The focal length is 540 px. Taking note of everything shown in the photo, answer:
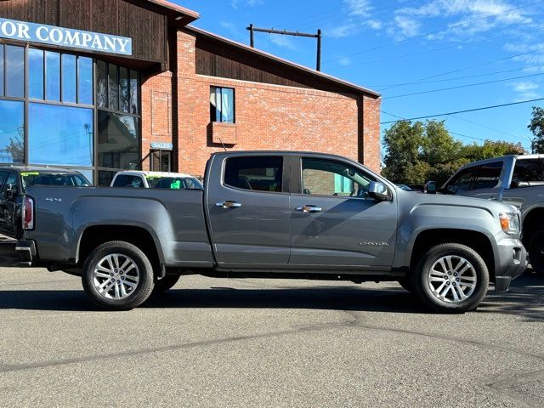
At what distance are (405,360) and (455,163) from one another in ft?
180

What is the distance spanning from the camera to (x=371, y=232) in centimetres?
652

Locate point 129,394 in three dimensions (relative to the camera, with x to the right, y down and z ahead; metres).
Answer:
(-1.02, 1.37, 3.89)

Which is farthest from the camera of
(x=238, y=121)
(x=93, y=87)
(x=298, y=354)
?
(x=238, y=121)

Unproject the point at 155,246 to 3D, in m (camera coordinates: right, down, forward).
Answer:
(-1.41, 0.52, 6.59)

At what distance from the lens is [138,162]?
22953 millimetres

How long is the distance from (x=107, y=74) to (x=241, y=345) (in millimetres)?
18968

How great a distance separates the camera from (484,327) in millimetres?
5914

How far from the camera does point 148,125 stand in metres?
23.2

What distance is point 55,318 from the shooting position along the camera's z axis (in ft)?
20.9

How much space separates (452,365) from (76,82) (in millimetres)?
19513

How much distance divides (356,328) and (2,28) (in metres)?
17.9

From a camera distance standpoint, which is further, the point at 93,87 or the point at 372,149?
the point at 372,149

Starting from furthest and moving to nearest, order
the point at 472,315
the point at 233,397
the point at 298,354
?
the point at 472,315 → the point at 298,354 → the point at 233,397

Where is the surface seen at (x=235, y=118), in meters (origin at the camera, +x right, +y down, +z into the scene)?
(-1.71, -4.05, 25.69)

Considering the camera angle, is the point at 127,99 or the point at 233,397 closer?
the point at 233,397

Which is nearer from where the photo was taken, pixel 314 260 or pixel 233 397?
pixel 233 397

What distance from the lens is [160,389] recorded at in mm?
3988

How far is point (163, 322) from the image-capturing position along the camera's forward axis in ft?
20.0

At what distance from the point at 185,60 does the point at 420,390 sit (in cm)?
2177

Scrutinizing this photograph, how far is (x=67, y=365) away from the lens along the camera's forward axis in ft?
15.0

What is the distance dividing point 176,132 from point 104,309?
1769cm

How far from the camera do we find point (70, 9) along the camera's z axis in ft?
65.0
